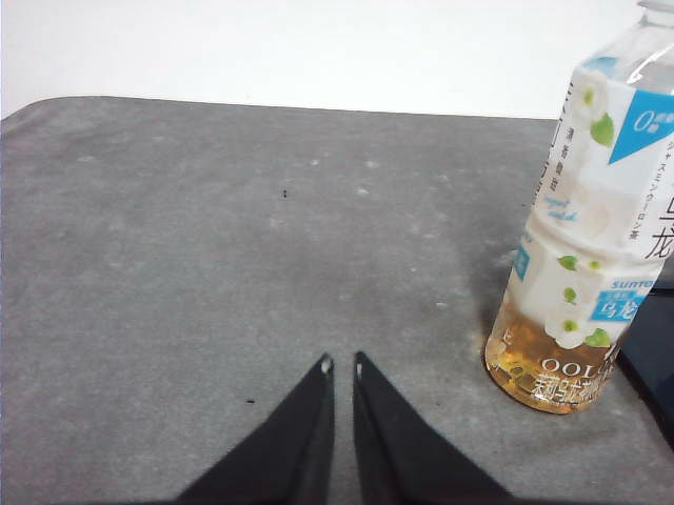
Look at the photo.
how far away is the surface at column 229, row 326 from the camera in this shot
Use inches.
12.1 in
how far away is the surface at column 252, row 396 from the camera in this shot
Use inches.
10.3 in
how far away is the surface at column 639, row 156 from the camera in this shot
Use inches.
6.9 in
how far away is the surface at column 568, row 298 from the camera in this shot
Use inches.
8.5 in
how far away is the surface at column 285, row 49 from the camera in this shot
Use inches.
25.9 in
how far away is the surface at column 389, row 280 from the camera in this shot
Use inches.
14.1 in
